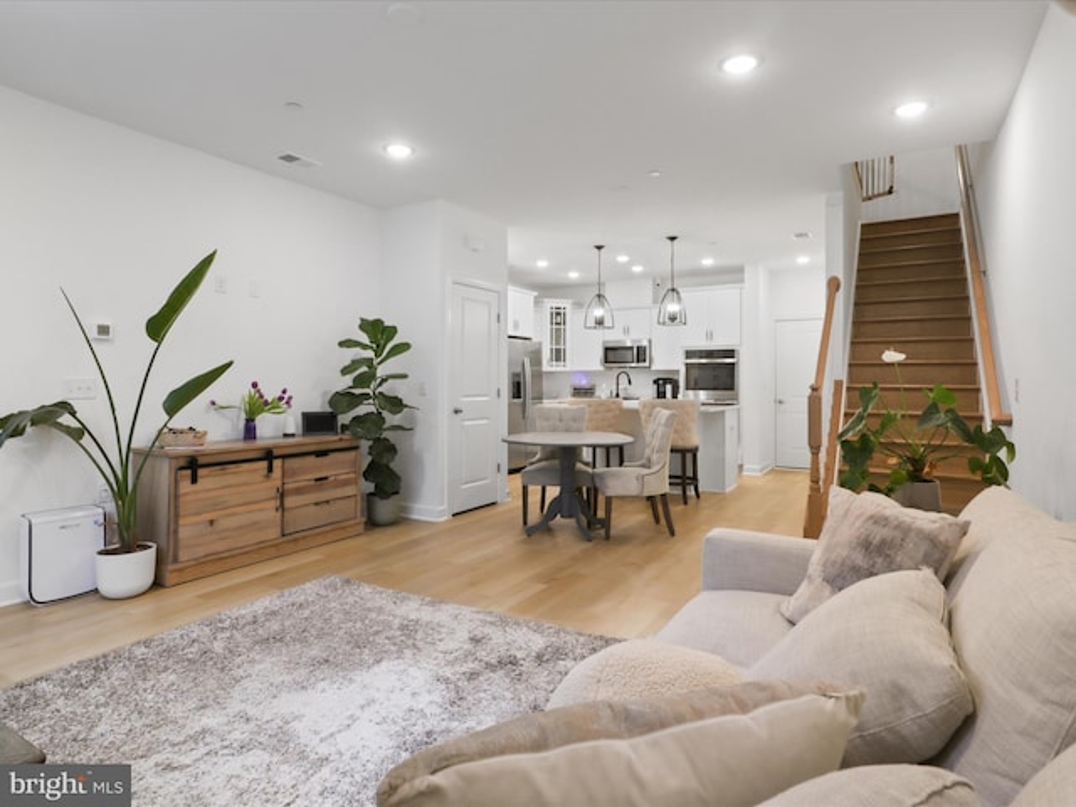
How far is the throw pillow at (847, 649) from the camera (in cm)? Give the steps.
Endpoints: (749, 669), (972, 710)
Actual size ≈ 30.8 cm
Size in pixels = √((972 - 749)² + (710 - 669)²) = 227 px
Focal length ≈ 620 px
Depth = focal length × actual size / size in pixels = 620 × 30.8 / 227 = 84.1 cm
